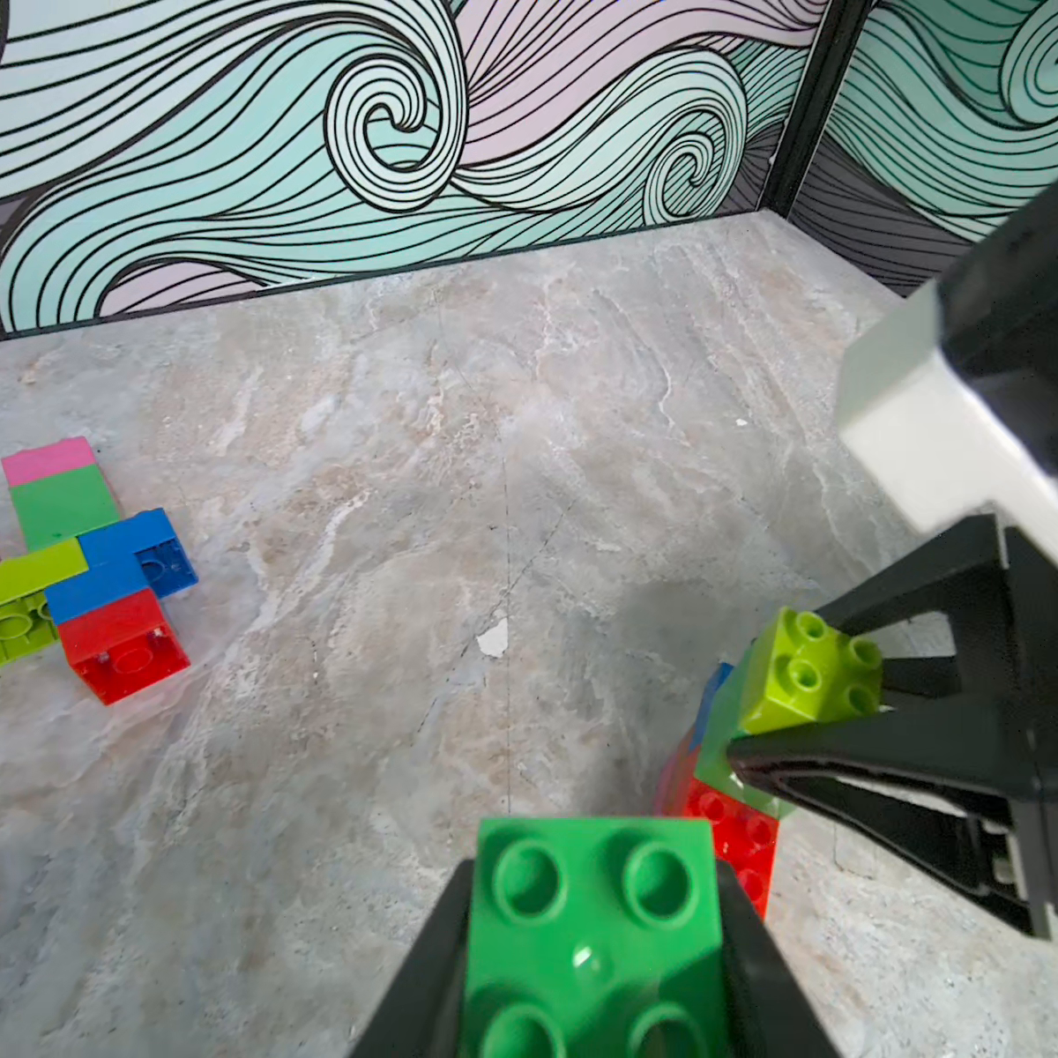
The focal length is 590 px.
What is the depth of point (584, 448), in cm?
39.0
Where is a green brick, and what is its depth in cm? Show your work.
Location: (592, 927)
Opposite edges: (469, 938), (720, 938)
Apparent size = 720 - 469 = 251 px
True size ≈ 3.0 cm
Distance from the camera = focal length · true size / apparent size = 590 · 3.0 / 251 = 7.1 cm
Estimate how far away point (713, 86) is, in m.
0.62
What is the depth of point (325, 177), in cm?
44.9
